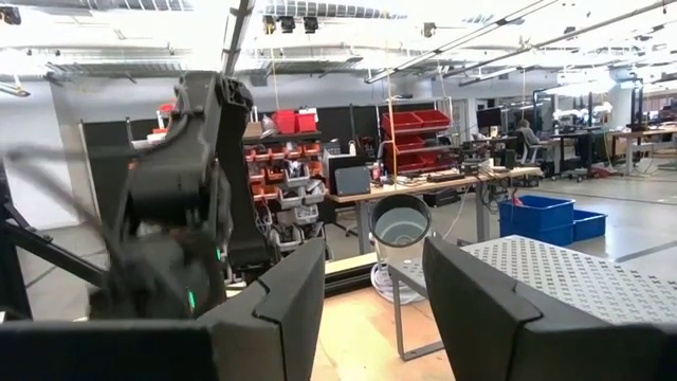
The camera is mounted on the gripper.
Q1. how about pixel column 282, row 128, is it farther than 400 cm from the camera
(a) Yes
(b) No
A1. b

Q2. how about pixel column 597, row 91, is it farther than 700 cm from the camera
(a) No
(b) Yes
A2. a

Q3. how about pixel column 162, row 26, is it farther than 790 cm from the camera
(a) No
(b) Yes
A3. a

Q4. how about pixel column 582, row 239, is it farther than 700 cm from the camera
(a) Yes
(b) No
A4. b

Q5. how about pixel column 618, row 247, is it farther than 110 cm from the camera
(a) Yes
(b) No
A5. a

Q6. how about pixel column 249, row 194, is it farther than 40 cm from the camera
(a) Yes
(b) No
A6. a

